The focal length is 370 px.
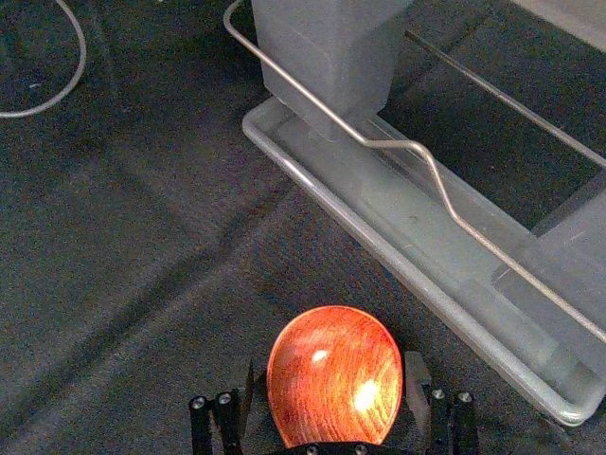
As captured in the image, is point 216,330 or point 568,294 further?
point 216,330

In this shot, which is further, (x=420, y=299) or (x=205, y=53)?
(x=205, y=53)

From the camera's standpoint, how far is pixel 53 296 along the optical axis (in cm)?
20.5

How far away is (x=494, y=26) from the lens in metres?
0.298

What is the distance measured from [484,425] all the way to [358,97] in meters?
0.168

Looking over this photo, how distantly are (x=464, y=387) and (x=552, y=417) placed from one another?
0.130 feet

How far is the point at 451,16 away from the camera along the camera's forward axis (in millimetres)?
304

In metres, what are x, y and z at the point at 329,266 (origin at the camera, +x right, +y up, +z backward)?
(0.016, -0.022, -0.211)

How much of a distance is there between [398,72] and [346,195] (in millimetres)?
122

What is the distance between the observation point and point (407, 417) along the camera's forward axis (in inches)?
7.08

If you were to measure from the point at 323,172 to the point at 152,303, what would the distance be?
0.401 feet

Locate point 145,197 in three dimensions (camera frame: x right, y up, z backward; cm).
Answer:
(-9.8, 1.9, -23.1)

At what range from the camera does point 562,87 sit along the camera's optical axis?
272 millimetres

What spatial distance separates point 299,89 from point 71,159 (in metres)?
0.165

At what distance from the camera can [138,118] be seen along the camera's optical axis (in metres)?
0.257

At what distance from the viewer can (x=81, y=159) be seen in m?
0.242

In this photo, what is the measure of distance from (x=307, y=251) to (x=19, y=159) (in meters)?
0.199

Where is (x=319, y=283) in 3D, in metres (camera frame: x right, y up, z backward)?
(0.010, -0.031, -0.207)

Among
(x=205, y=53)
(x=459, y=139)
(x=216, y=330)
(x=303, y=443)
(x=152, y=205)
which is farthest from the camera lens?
(x=205, y=53)

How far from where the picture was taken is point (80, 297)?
204mm

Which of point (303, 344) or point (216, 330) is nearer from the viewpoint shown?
point (303, 344)

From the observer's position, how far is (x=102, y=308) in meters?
0.202

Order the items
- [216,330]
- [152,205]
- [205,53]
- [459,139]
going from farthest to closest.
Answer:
1. [205,53]
2. [459,139]
3. [152,205]
4. [216,330]
